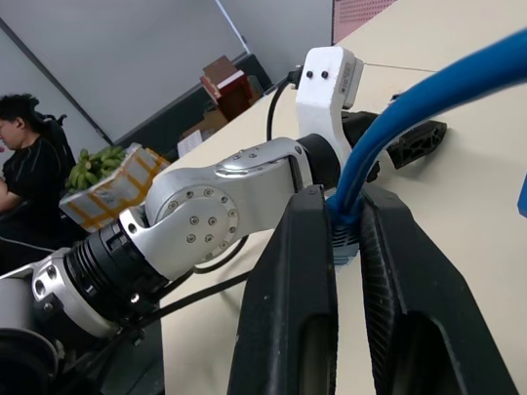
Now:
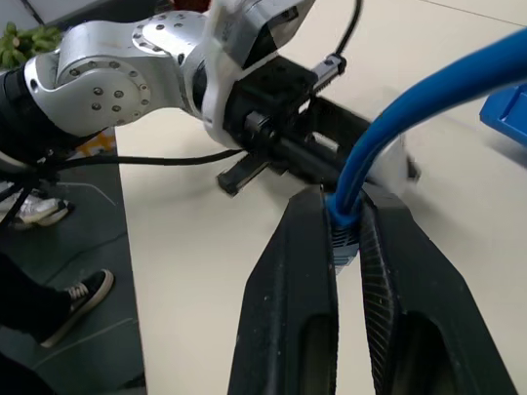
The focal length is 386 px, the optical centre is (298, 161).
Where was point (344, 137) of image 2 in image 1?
hidden
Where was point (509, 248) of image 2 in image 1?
out of view
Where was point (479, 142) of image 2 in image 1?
out of view
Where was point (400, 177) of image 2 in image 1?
hidden
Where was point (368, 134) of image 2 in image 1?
on the gripper
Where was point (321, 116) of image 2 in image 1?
hidden
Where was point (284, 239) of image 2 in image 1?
on the gripper
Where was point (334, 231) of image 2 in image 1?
on the gripper
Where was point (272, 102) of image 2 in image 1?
hidden
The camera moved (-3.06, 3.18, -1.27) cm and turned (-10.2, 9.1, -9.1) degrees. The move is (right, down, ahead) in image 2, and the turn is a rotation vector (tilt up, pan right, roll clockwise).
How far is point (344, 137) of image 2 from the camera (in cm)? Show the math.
Match in image 1: hidden, so can't triangulate
Depth by eye ≈ 21.8 cm
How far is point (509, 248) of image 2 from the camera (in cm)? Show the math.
Match in image 1: out of view, so can't triangulate
Depth by eye ≈ 20.2 cm
